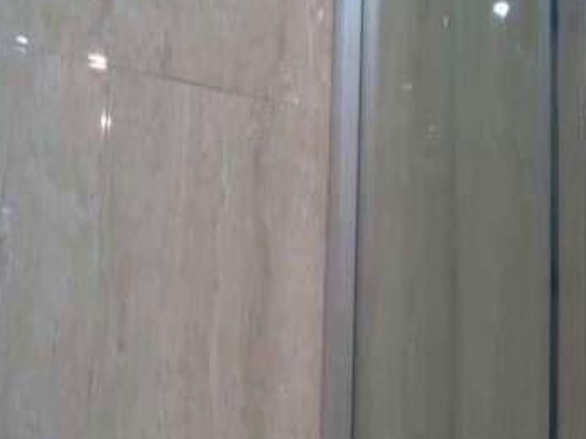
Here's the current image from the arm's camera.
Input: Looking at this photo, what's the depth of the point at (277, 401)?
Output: Approximately 0.69 metres.
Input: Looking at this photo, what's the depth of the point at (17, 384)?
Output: Approximately 0.63 metres.
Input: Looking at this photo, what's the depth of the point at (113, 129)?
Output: Approximately 0.68 metres.
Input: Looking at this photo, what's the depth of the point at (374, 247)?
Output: Approximately 0.68 metres.
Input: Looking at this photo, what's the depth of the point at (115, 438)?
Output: Approximately 0.64 metres.
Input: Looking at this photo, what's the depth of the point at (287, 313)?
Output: Approximately 0.70 metres.
